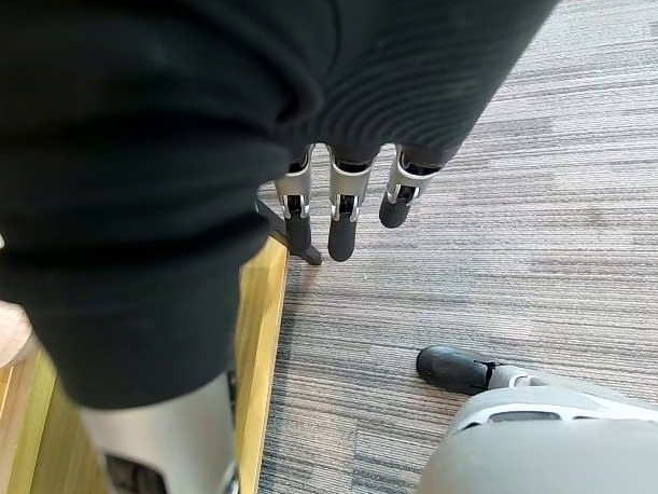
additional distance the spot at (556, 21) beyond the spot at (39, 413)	40.6 cm
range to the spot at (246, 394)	49.3 cm
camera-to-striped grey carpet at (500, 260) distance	53.8 cm
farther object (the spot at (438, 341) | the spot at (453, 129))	the spot at (438, 341)
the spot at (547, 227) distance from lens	53.2 cm
